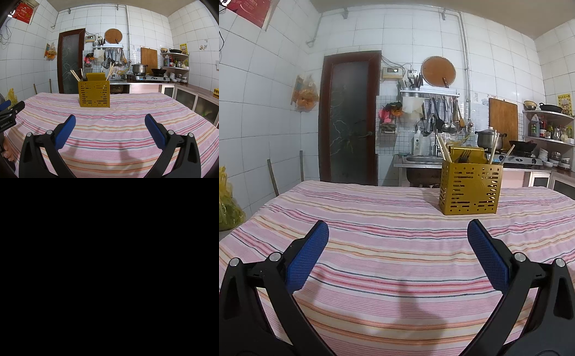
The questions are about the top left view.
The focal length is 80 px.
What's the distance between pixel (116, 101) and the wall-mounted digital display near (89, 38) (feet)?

Best guess: 5.2 ft.

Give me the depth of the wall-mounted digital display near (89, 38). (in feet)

Looks like 4.8 ft.

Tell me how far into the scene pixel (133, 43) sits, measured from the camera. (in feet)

Estimated at 5.1 ft.

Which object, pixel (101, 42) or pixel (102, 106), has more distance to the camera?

Pixel (101, 42) is deeper.

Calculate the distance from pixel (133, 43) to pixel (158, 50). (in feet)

Looks like 2.2 ft.

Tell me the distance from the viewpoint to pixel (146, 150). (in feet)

Looks like 0.5 ft.

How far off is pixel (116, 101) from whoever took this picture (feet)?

Roughly 1.5 ft from the viewpoint.

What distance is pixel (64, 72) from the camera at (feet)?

Close to 5.4 ft.

